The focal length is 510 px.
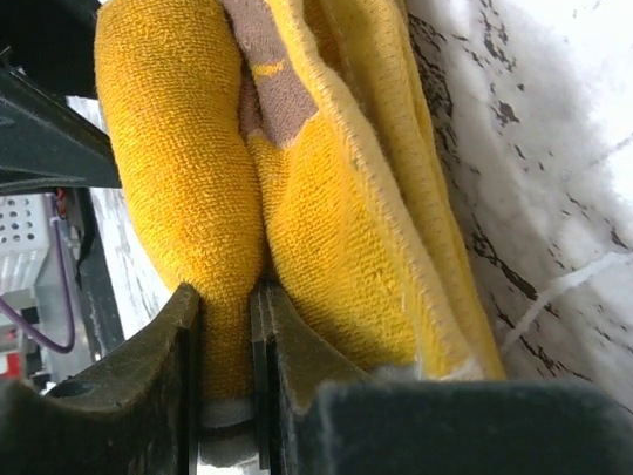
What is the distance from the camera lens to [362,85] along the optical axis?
10.6 cm

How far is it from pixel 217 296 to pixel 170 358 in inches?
1.60

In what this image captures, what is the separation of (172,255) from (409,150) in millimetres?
65

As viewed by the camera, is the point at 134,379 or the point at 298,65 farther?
the point at 298,65

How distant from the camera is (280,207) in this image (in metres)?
0.130

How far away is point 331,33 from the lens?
110mm

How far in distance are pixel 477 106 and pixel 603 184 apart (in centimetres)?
2.8

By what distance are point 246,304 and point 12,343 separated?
235.4cm

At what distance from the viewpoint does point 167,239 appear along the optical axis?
12.8 cm

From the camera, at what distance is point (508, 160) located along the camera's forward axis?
100 mm

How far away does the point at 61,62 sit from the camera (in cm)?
17.2

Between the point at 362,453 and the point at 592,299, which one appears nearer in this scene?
the point at 362,453

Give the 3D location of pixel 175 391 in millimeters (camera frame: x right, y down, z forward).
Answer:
(-20, 22, 70)

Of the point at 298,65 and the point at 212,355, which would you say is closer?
the point at 298,65

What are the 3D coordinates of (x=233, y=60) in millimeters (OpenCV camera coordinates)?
(-23, -50, 139)

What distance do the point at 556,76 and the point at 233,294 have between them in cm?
8.3

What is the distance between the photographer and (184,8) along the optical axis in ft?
0.430

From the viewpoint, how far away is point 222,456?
0.420 feet

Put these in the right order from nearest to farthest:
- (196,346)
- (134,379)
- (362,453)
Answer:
(362,453) → (134,379) → (196,346)

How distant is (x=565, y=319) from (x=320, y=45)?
0.071 m

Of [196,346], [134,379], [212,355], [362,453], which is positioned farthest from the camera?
[212,355]

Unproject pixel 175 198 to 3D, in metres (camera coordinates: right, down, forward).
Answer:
(-0.036, -0.010, 0.127)

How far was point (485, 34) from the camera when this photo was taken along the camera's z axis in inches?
3.94
